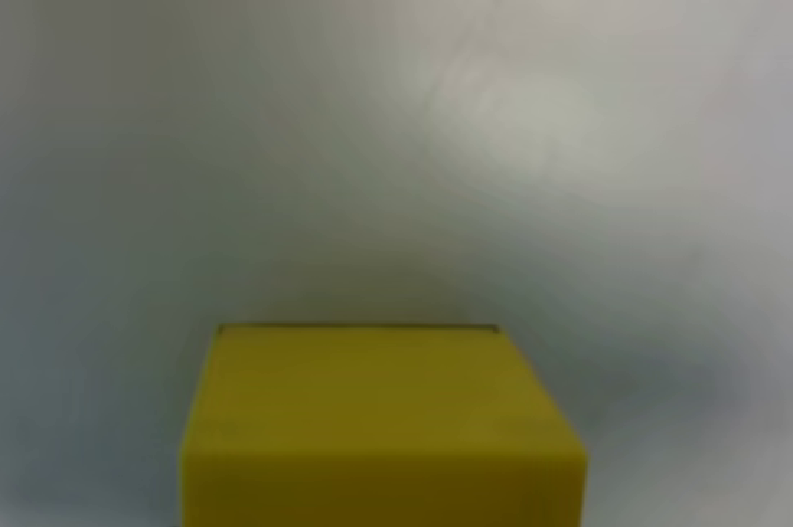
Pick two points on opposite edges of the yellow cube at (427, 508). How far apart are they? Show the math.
Real span ~ 4.1 cm
Edges: (182, 508), (581, 508)
Apparent span = 581 - 182 = 399 px
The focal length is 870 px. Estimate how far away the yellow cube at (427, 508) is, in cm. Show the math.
Depth = focal length * real span / apparent span = 870 * 4.1 / 399 = 8.9 cm
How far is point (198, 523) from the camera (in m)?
0.088
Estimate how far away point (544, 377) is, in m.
0.143
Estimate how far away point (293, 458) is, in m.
0.087
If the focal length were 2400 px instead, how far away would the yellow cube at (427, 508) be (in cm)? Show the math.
Depth = focal length * real span / apparent span = 2400 * 4.1 / 399 = 24.7 cm
